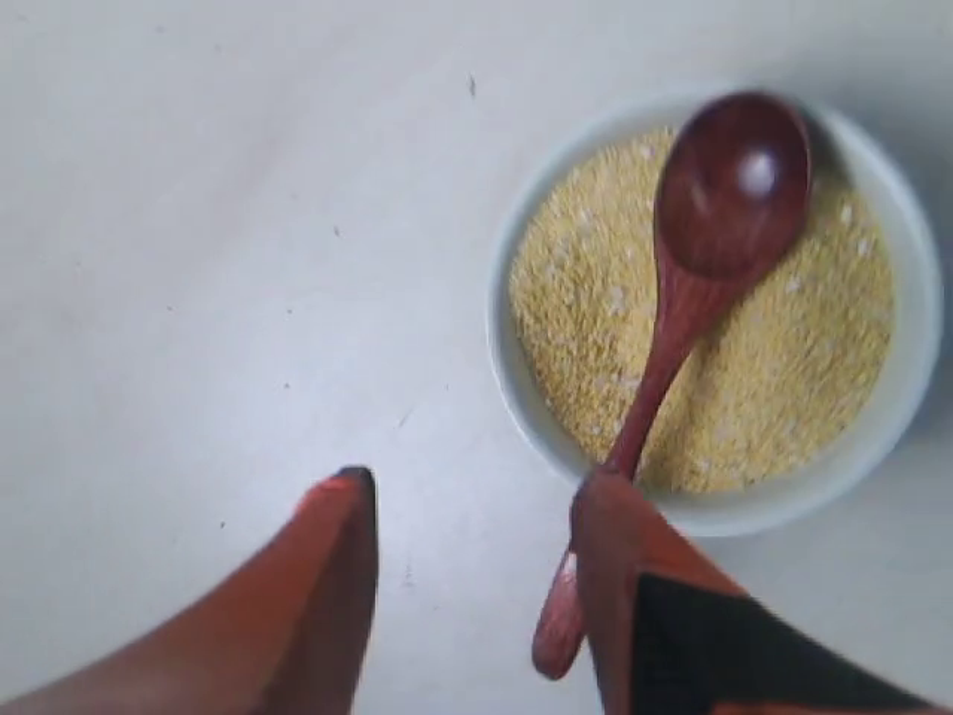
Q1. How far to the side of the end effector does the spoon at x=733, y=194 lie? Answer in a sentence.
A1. With respect to the gripper tips, the lateral displacement of the spoon at x=733, y=194 is 6.9 centimetres right.

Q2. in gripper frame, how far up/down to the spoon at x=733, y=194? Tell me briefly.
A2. It's 3.4 centimetres up in the gripper's frame.

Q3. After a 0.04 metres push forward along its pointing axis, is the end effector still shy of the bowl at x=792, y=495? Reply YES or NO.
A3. YES

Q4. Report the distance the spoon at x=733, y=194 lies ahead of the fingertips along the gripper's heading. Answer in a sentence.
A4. Projected onto the approach axis, the distance from the fingertips to the spoon at x=733, y=194 comes to 10.1 centimetres.

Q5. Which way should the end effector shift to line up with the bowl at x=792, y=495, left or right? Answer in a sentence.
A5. Horizontally, the bowl at x=792, y=495 is offset from the gripper to the right.

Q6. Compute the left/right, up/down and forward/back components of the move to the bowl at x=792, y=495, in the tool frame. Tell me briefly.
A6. You'd move 8.8 centimetres right, 4.6 centimetres down and 7.6 centimetres forward.

